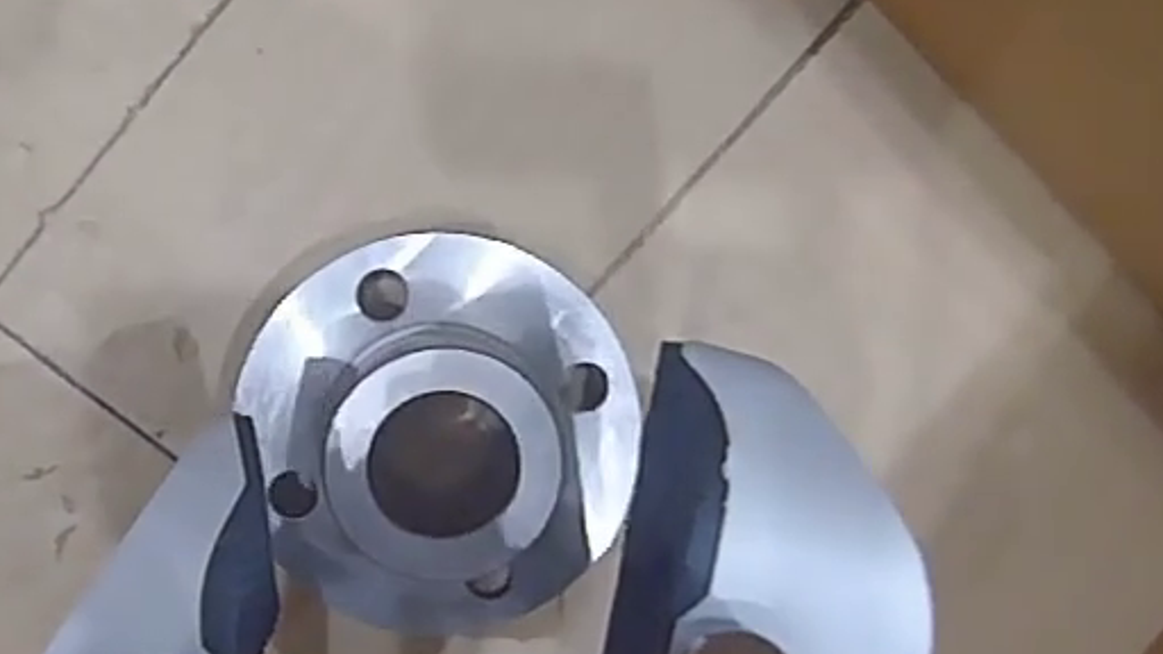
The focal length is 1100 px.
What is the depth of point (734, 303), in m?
0.16
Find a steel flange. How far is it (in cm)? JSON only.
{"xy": [441, 457], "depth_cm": 13.9}
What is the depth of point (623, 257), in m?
0.15
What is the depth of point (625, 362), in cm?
14.7
